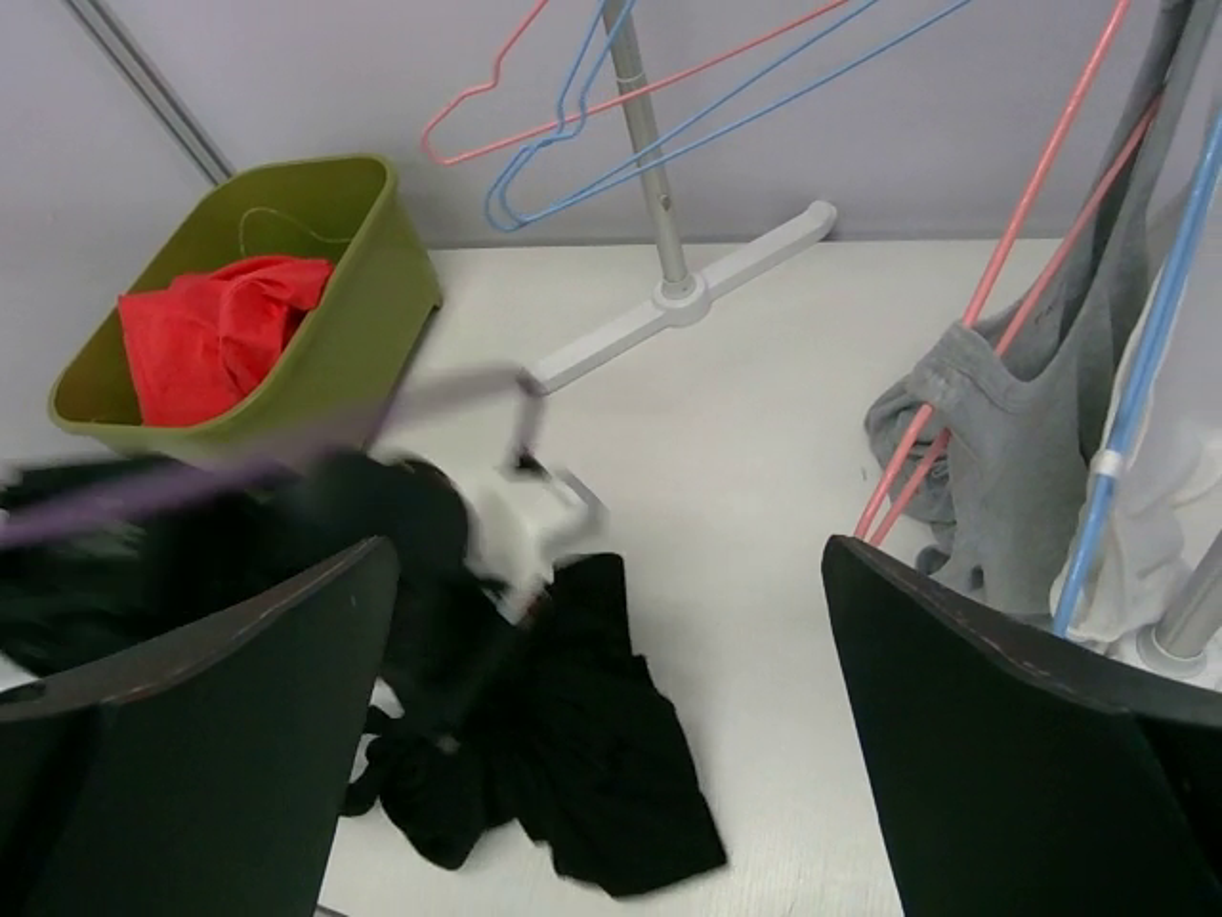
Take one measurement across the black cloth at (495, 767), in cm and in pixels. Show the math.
Real size ≈ 21.5 cm
Edge pixels: (385, 807), (671, 706)
Apparent size = √((671 - 385)² + (807 - 706)²) = 303 px
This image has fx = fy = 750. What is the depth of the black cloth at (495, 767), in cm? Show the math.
Distance = focal length · real size / apparent size = 750 · 21.5 / 303 = 53.2 cm
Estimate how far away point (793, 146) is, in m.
0.74
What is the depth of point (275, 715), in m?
0.10
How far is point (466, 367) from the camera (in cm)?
82.6
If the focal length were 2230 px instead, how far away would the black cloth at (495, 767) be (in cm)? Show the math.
Distance = focal length · real size / apparent size = 2230 · 21.5 / 303 = 158.2 cm
